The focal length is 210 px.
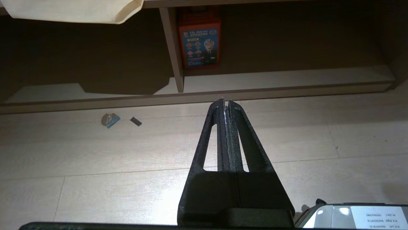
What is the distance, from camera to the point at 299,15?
3.013 feet

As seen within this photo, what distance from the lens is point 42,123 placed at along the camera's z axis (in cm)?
80.2

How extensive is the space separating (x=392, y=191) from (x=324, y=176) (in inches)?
8.15

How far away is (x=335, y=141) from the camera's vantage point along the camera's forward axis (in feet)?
2.427

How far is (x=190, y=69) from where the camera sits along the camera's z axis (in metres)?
0.804

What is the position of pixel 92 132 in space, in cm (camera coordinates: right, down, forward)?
(-40.5, 6.4, 77.8)

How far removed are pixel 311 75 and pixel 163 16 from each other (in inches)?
22.62

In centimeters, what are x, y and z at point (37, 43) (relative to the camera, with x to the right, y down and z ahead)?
(-68.6, -29.4, 88.1)

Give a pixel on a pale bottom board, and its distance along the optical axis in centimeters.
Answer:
(285, 78), 77.8 centimeters

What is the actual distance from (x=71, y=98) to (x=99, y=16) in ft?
1.482

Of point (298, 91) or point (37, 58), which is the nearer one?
point (298, 91)

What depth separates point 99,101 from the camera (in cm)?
77.2

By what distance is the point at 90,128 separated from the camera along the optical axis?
787 millimetres

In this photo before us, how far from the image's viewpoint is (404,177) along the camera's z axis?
676 millimetres

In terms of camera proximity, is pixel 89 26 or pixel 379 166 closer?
pixel 379 166

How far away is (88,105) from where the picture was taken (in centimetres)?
79.2

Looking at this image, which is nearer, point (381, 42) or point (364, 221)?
point (364, 221)

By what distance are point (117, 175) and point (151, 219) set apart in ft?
0.602
